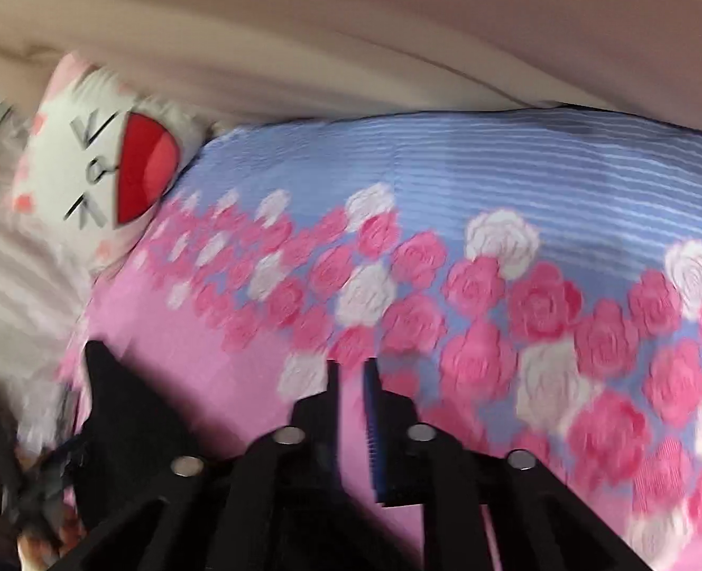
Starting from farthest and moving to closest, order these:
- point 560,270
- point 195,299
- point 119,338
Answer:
point 119,338, point 195,299, point 560,270

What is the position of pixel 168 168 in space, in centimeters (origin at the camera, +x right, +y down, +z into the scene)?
(-28.2, -18.2, 42.5)

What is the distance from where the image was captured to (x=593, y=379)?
8.5 centimetres

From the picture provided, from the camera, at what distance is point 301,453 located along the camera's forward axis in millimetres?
73

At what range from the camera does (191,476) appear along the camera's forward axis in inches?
2.33

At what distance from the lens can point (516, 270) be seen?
0.12m

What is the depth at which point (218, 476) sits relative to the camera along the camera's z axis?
0.216ft

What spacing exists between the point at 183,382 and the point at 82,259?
493 mm

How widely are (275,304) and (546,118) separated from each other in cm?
19.1

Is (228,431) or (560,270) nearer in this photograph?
(560,270)

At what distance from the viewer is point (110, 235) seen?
1.468 feet

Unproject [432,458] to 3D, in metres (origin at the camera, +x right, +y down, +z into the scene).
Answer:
(0.019, 0.041, 0.068)

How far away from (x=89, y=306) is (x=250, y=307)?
1.610 ft

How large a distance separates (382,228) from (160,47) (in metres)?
0.23

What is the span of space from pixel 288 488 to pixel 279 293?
13.3 centimetres

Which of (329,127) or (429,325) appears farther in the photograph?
(329,127)

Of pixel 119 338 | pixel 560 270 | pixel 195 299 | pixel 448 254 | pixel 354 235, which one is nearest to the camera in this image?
pixel 560 270

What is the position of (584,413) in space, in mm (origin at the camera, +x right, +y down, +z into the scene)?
(78, 42, 82)

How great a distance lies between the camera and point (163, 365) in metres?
0.23

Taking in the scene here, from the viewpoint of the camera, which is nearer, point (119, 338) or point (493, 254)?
point (493, 254)

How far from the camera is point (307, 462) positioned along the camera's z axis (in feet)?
0.23

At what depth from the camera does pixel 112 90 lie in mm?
335

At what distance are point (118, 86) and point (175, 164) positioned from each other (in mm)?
174
